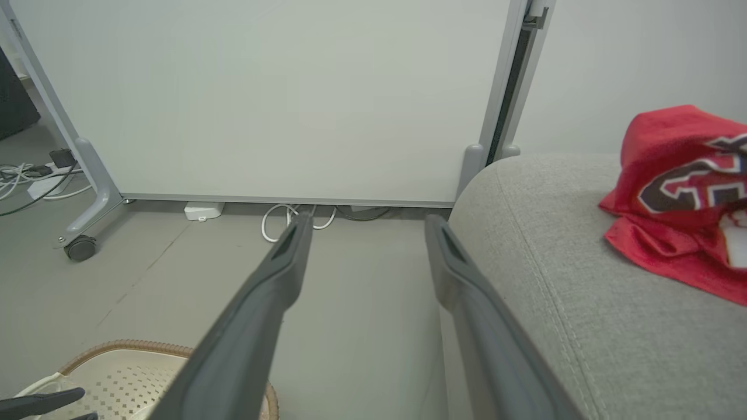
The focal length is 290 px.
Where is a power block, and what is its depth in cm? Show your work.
Pixel: (204, 210)
Opposite edges: (184, 211), (221, 212)
Size in the image = sqrt((221 - 184)**2 + (212 - 211)**2) = 37 px
True size ~ 9.6 cm
Depth = focal length * true size / size in the image = 290 * 9.6 / 37 = 75.2 cm
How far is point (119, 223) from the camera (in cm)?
77.6
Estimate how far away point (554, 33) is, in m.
0.491
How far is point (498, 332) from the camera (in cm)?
6.2
